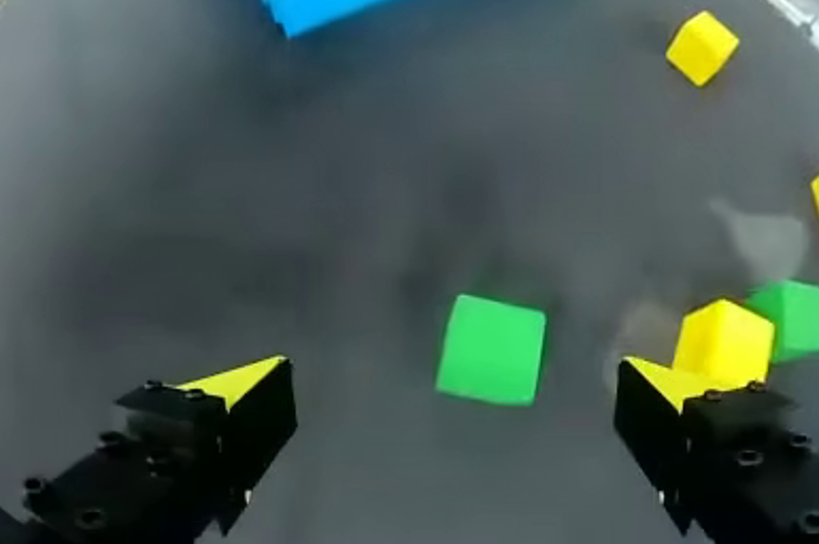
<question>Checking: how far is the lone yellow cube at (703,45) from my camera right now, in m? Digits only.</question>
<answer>0.218</answer>
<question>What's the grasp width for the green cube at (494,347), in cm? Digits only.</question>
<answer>3.0</answer>
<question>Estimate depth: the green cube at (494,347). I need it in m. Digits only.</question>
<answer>0.129</answer>
